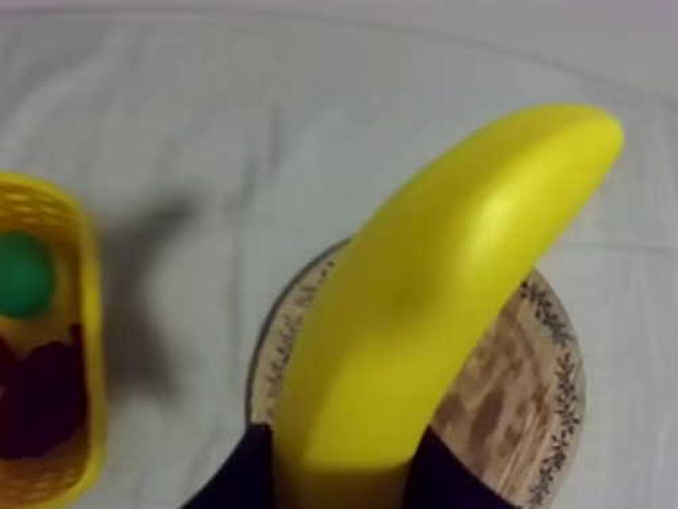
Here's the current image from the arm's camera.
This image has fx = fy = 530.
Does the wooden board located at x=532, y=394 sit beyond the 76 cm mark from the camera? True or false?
false
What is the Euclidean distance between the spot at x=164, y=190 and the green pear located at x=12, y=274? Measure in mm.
147 mm
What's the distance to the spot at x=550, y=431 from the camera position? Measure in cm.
46.2 cm
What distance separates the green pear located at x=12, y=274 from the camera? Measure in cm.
33.1 cm
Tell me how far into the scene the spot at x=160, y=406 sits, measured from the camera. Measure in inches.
15.6 in
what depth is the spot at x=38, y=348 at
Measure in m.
0.347 m
